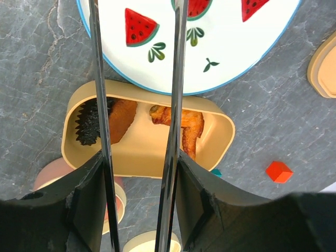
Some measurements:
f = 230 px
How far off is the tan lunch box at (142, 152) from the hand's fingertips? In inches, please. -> 5.9 inches.
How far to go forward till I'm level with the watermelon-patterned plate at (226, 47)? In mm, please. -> 132 millimeters.
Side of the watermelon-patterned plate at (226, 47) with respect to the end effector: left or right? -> Right.
